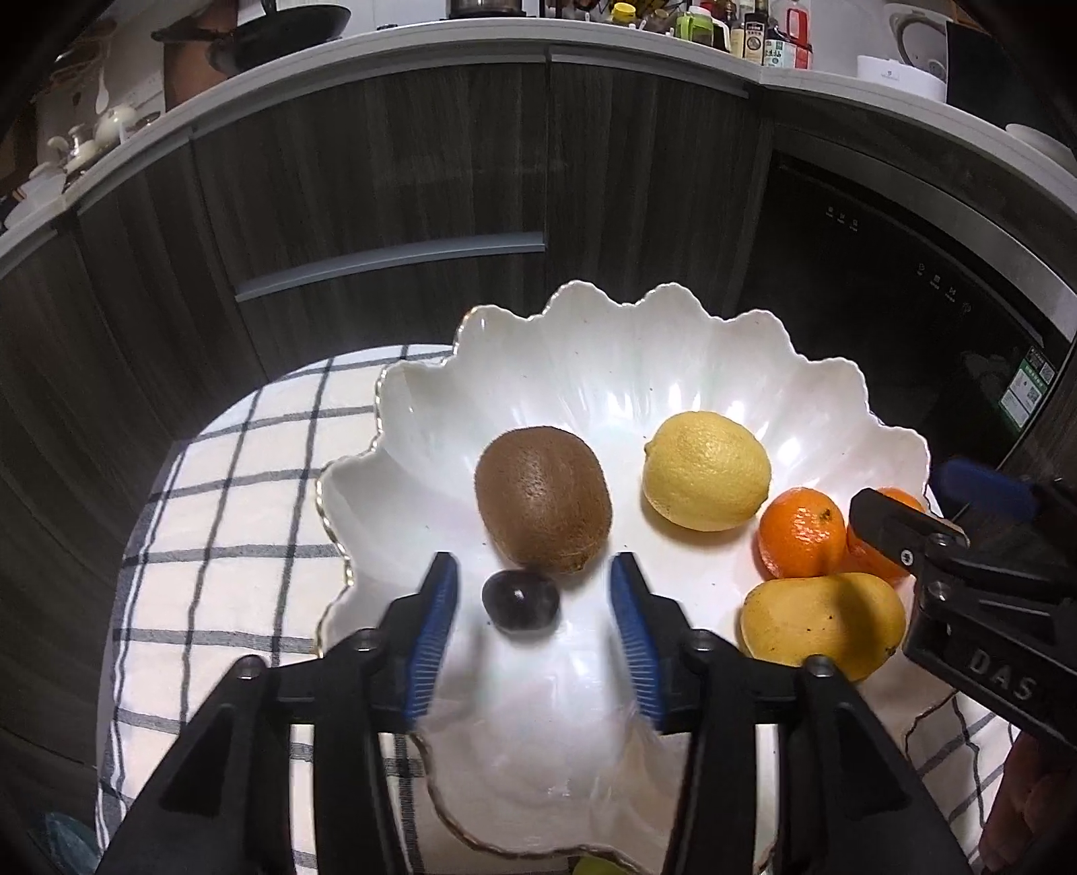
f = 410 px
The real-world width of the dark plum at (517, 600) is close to 3 cm.
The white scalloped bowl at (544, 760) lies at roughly 12 cm from the camera.
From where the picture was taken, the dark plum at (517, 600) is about 14 cm away.
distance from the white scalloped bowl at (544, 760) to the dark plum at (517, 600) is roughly 6 cm
